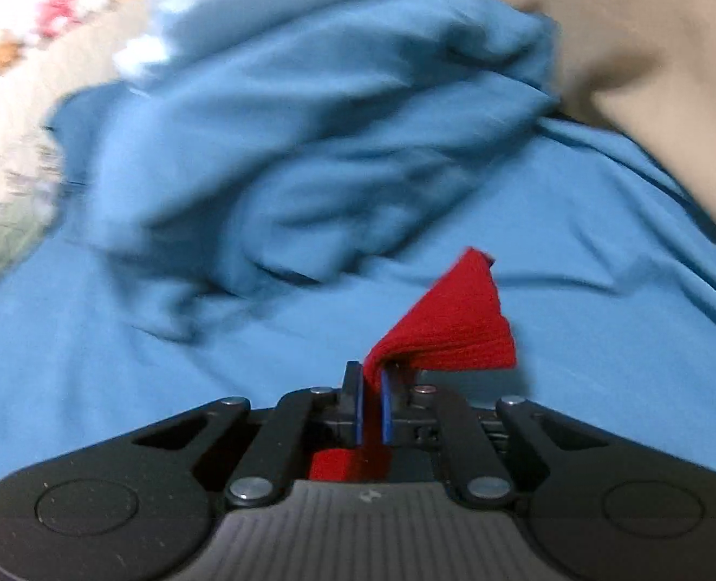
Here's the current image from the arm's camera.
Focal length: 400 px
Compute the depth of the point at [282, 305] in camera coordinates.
approximately 261 mm
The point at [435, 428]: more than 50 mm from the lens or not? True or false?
true
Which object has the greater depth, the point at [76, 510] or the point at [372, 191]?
the point at [372, 191]
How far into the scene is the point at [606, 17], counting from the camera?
approximately 234 mm
